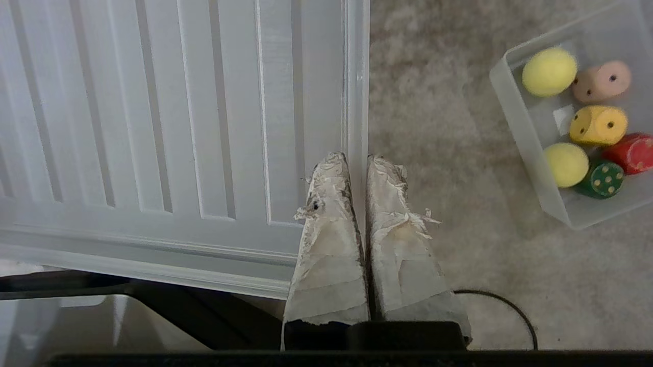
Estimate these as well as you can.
Operator: Does a 29 mm opening suffice to grasp the green die at pixel 599,186 across its width?
a) No
b) Yes
Robot: a
